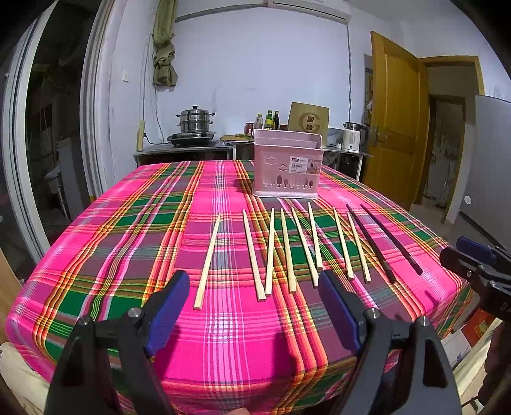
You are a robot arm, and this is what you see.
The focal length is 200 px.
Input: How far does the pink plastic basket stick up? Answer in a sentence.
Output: The pink plastic basket rises 0.12 m from the table.
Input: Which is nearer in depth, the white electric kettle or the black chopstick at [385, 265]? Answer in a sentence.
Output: Of the two, the white electric kettle and the black chopstick at [385, 265], the one nearest the camera is the black chopstick.
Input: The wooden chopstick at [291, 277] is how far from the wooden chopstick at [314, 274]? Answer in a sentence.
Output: The 3D distance between the wooden chopstick at [314, 274] and the wooden chopstick at [291, 277] comes to 0.03 m.
